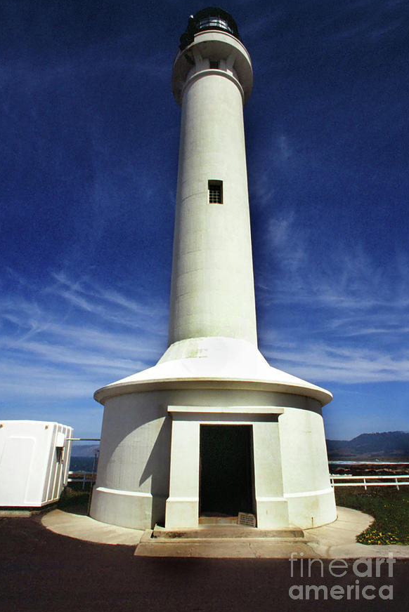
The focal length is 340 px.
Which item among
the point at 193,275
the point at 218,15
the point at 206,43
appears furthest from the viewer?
the point at 218,15

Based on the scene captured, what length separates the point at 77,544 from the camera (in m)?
7.27

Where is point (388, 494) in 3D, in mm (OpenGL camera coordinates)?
(7906, -8120, -14316)

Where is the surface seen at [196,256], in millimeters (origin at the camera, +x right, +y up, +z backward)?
(-303, 1870, -12727)

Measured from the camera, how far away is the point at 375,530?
27.5 feet

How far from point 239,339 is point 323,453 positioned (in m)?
4.47

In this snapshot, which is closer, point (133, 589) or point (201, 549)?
point (133, 589)

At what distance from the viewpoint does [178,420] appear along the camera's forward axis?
27.8 feet

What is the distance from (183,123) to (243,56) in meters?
4.96

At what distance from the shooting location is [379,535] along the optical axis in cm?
782

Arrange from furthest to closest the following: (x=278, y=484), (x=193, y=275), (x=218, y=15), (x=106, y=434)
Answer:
1. (x=218, y=15)
2. (x=193, y=275)
3. (x=106, y=434)
4. (x=278, y=484)

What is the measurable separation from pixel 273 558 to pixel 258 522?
1566 mm

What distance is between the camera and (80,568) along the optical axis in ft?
18.9

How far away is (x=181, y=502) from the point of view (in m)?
7.85

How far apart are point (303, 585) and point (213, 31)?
20.7 m

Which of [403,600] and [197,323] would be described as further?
[197,323]

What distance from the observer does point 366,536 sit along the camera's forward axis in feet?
25.5

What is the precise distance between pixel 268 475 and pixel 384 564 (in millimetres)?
2849

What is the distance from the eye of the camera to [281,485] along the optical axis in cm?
819

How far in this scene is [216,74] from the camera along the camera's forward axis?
52.7 feet

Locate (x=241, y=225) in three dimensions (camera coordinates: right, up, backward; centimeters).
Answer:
(150, 325, -1359)

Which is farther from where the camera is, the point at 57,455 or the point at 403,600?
the point at 57,455

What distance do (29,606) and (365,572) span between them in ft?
17.0
